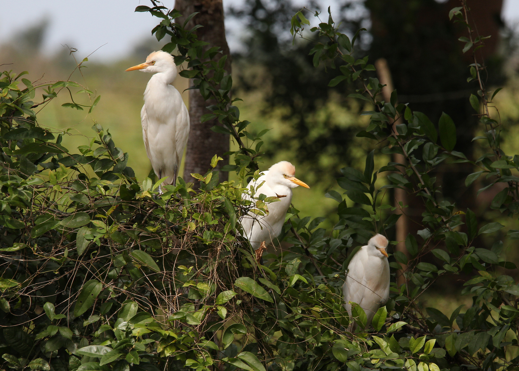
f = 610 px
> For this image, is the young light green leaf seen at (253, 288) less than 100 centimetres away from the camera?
no
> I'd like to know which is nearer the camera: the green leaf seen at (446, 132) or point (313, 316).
point (313, 316)
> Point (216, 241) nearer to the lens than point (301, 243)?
yes
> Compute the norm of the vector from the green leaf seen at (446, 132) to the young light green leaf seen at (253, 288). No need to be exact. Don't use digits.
ninety centimetres
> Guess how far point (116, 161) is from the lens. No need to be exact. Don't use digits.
one hundred eighty-seven centimetres
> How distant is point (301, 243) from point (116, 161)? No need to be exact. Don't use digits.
seventy-two centimetres
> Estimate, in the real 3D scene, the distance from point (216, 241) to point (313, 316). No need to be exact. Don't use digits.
thirty-six centimetres
